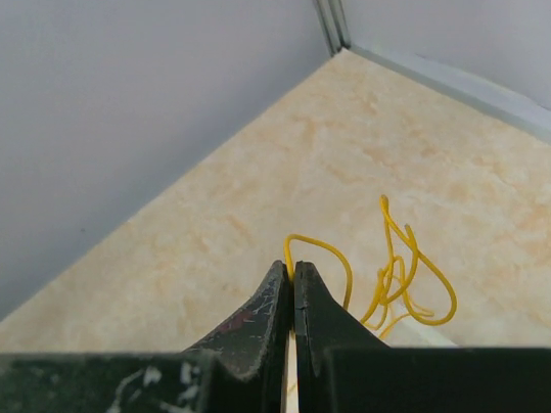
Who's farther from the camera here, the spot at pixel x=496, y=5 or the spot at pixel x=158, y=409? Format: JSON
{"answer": "spot at pixel x=496, y=5"}
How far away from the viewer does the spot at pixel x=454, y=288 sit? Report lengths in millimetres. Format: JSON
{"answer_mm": 431}
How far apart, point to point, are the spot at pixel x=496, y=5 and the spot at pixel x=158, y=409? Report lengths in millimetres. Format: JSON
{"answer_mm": 556}
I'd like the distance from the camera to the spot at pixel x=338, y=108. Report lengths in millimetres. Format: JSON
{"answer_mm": 642}
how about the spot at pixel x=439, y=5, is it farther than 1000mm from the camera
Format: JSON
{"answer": false}
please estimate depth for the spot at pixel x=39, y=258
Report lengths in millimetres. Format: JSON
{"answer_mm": 671}
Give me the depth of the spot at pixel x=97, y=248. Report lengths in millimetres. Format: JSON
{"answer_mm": 648}
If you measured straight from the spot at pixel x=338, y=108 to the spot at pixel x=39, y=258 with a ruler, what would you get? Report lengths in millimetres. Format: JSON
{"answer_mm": 491}
